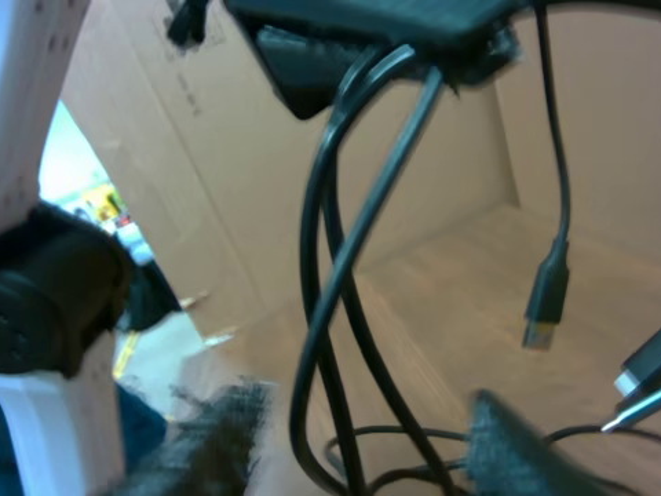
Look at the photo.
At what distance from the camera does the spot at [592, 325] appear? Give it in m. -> Its depth is about 0.575 m.
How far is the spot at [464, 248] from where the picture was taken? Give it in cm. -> It's about 92.0 cm away.
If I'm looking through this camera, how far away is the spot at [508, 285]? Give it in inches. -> Roughly 29.0 in from the viewpoint.
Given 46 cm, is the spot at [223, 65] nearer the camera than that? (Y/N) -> N
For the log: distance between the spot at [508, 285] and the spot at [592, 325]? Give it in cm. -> 17.4 cm
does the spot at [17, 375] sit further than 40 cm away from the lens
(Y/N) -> N
